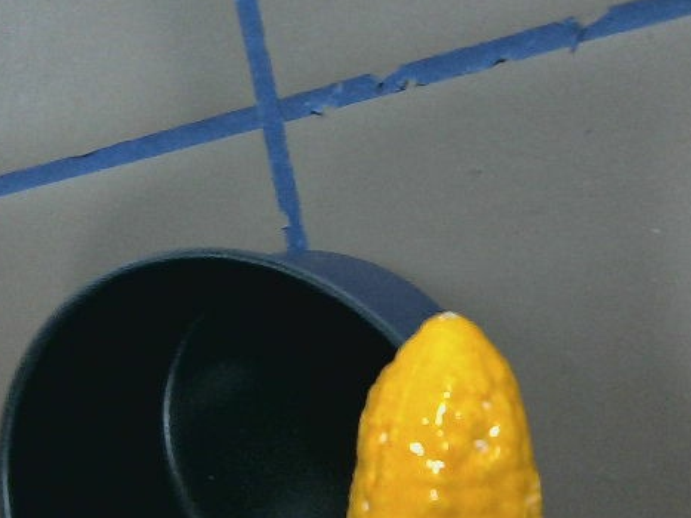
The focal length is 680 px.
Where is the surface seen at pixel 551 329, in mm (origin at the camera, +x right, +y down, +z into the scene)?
(80, 28, 263)

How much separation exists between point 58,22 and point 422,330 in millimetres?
273

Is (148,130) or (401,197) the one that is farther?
(148,130)

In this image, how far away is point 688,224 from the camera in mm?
244

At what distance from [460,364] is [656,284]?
0.15 m

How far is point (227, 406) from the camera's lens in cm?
30.8

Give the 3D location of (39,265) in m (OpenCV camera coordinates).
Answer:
(-0.150, 0.003, 0.344)

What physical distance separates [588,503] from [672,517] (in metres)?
0.03

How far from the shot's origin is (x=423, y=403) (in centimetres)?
12.4

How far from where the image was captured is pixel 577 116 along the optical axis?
0.25 meters

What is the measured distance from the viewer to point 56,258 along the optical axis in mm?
340

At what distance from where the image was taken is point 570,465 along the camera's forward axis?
0.869 ft

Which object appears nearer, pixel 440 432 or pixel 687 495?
pixel 440 432

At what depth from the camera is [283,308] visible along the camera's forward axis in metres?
0.29

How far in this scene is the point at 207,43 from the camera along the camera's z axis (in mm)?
303

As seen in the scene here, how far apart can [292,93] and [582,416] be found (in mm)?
177

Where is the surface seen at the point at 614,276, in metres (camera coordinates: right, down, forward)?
(0.102, 0.006, 0.254)

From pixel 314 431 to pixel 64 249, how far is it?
15.1cm

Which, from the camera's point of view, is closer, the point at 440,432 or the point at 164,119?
the point at 440,432

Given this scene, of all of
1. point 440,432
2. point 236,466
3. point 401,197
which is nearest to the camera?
point 440,432

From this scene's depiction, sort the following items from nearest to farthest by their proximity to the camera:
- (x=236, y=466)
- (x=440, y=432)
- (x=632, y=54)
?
1. (x=440, y=432)
2. (x=632, y=54)
3. (x=236, y=466)

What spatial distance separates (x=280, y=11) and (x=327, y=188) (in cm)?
7.7

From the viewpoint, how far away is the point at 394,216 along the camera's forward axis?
0.922 feet
